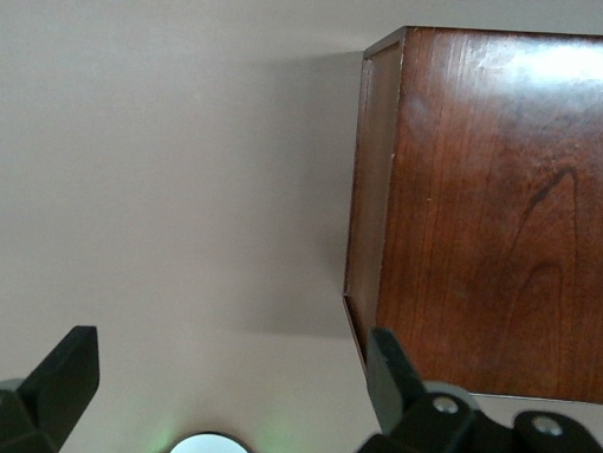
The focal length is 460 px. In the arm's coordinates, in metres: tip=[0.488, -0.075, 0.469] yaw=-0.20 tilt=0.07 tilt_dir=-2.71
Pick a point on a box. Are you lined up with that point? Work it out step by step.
Box: at (506, 233)
Spot straight below the gripper: (273, 180)
Gap right in the image ≈ 0.219 m
Gap up in the image ≈ -0.024 m
Image right, in the arm's axes = (cos(yaw), sin(yaw)) = (cos(-0.20), sin(-0.20)) = (0.980, -0.199)
Image up, in the arm's axes = (-sin(yaw), cos(yaw)) = (0.199, 0.980)
Move = gap right × image right + gap up × image up = 0.219 × (0.980, -0.199) + (-0.024) × (0.199, 0.980) = (0.210, -0.067) m
Target = tip + move = (0.488, -0.075) + (0.210, -0.067) = (0.698, -0.142) m
Distance to move = √(0.210² + (-0.067)²) = 0.220 m
Lined up (within 0.02 m)? 0.220 ≥ 0.02, so no
